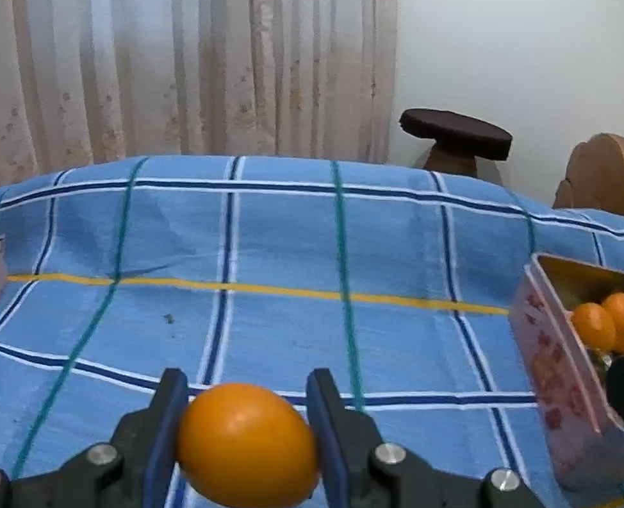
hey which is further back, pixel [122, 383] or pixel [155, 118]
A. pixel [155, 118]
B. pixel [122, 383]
A. pixel [155, 118]

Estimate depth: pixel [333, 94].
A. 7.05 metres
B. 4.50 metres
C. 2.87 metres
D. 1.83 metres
D. 1.83 metres

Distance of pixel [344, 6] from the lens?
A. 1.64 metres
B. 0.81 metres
A. 1.64 metres

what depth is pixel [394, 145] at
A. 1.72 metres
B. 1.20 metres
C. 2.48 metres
C. 2.48 metres

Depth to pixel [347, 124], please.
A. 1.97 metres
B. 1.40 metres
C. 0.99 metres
A. 1.97 metres

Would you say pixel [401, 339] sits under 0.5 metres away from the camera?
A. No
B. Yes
B. Yes

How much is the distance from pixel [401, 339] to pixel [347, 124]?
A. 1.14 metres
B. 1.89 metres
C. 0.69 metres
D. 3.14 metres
B. 1.89 metres

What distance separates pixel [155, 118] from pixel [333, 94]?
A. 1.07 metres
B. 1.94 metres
A. 1.07 metres

